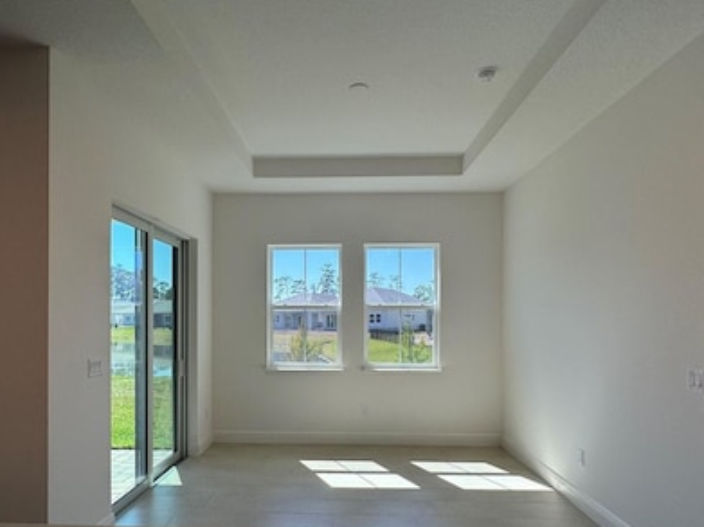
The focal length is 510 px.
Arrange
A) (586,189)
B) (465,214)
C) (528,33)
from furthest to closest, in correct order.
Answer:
(465,214) → (586,189) → (528,33)

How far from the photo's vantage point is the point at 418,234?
19.2ft

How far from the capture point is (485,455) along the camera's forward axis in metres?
5.20

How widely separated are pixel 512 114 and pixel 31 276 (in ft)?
10.5

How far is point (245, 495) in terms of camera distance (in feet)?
12.6

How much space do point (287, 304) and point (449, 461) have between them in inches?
95.9

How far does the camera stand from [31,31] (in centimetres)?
250

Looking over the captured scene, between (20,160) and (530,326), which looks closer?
(20,160)

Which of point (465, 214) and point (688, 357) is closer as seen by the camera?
point (688, 357)

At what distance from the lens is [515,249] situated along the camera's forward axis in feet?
17.6

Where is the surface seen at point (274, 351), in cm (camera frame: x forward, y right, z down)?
(574, -90, 104)

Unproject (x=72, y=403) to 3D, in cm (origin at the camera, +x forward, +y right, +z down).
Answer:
(269, -157, 79)

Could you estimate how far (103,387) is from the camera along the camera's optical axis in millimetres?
3044

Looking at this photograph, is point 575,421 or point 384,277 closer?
point 575,421

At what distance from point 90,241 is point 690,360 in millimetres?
3365

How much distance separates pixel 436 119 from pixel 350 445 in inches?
137

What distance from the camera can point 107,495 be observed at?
300 centimetres

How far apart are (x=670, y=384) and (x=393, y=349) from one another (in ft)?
10.6

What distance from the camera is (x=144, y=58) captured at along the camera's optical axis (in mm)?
2801

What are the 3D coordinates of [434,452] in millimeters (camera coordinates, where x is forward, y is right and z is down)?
(5309, 877, 2041)

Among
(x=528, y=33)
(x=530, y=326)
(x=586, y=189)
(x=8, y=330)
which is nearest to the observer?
(x=8, y=330)

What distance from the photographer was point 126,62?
282cm

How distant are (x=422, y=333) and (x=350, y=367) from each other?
3.00 ft
